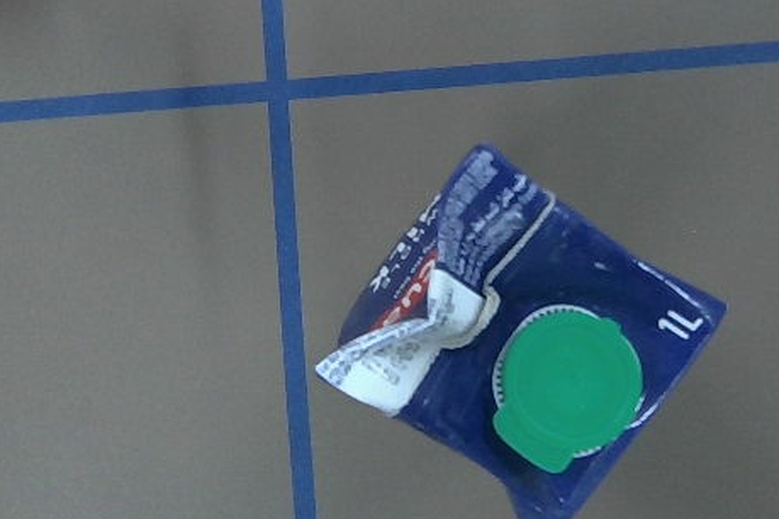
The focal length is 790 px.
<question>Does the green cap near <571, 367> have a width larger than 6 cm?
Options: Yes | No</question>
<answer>No</answer>
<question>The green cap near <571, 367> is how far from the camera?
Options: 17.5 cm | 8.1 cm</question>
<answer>17.5 cm</answer>
